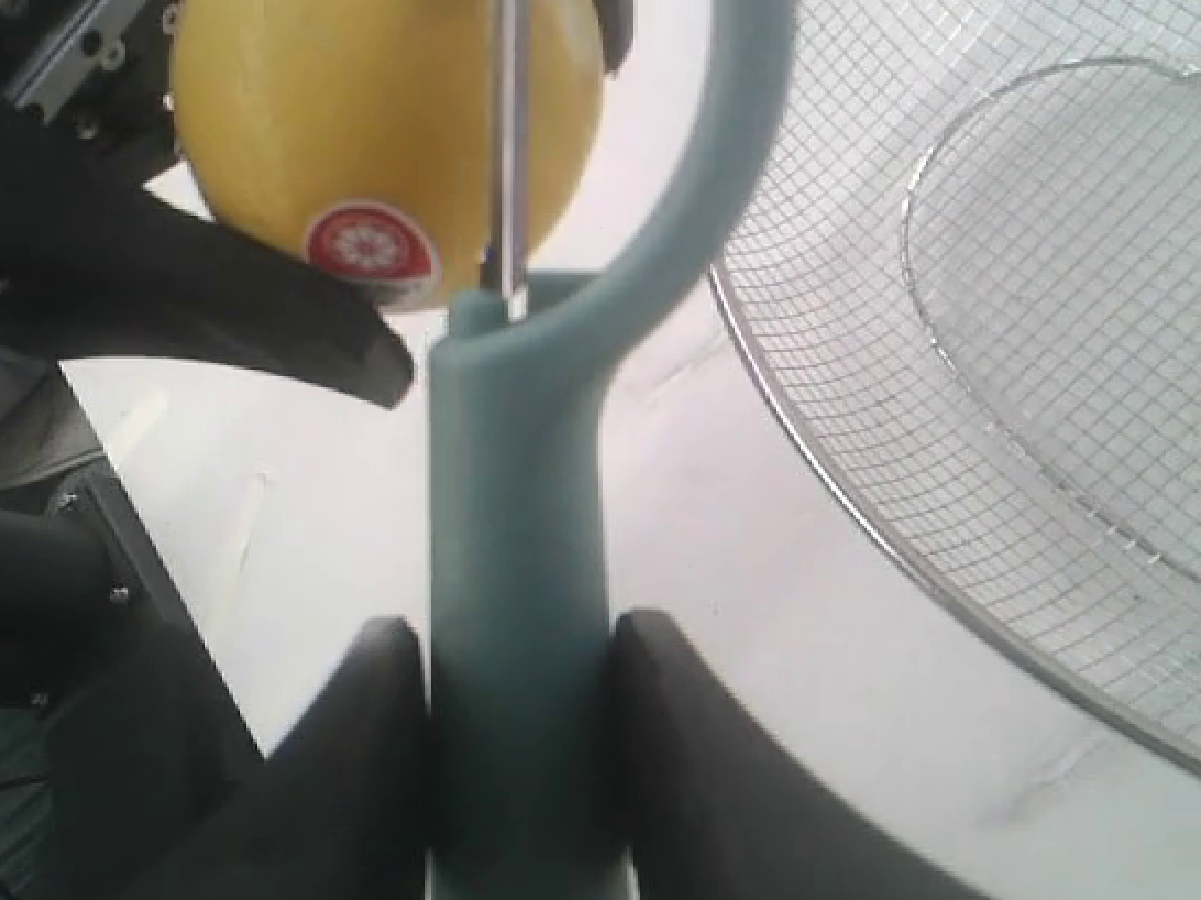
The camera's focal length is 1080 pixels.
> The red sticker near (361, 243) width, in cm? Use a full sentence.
The red sticker near (361, 243) is approximately 1.6cm in width.
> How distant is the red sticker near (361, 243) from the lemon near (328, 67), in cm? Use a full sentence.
From the lemon near (328, 67) to the red sticker near (361, 243) it is 2.0cm.
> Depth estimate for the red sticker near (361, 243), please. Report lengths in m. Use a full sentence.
From the lens, the red sticker near (361, 243) is about 0.129m away.
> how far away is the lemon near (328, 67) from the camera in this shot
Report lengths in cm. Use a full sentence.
The lemon near (328, 67) has a depth from the camera of 11.9cm.
